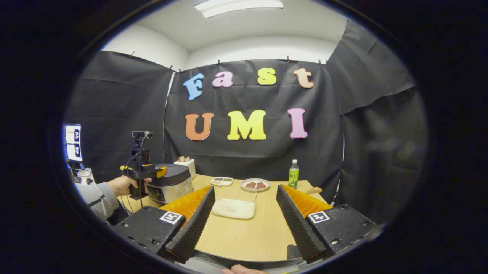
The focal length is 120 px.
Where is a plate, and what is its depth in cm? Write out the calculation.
Location: (256, 180)
Endpoints: (240, 185), (270, 185)
Span in pixels = 270 - 240 = 30 px
Real span ≈ 20.1 cm
Distance = focal length × real span / span in pixels = 120 × 20.1 / 30 = 80.4 cm
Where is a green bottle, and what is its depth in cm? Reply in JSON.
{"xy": [294, 168], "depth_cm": 69.7}
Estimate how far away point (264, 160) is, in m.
1.037
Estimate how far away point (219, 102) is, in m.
1.151
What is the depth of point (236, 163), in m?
1.068
